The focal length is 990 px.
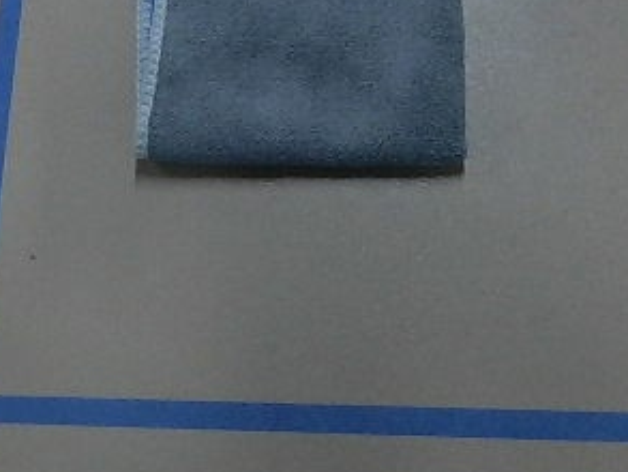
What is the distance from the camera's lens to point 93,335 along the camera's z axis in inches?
14.57

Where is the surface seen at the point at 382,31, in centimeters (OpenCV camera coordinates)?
(2.6, -7.8, 37.7)

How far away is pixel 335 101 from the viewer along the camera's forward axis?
1.226ft

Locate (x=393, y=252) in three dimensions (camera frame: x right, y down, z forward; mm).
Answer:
(29, 6, 372)

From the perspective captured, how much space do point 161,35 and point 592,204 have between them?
174 mm

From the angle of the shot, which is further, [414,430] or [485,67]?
[485,67]

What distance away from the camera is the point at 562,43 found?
385 millimetres

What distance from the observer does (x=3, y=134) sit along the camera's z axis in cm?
38.6

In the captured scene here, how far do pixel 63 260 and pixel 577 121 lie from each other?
0.663 feet

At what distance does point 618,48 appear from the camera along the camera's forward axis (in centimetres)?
38.4

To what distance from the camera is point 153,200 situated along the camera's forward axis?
0.379 m

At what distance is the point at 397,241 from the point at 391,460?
0.078 metres

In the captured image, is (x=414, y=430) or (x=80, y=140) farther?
(x=80, y=140)

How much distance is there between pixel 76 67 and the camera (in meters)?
0.390

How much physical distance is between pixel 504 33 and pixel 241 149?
0.113 meters

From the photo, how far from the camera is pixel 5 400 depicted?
1.203ft

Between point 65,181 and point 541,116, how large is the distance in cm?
18.5

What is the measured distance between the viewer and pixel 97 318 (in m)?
0.371

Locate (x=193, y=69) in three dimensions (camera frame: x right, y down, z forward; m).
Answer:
(-0.046, -0.064, 0.374)

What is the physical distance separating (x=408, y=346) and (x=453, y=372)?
0.059ft
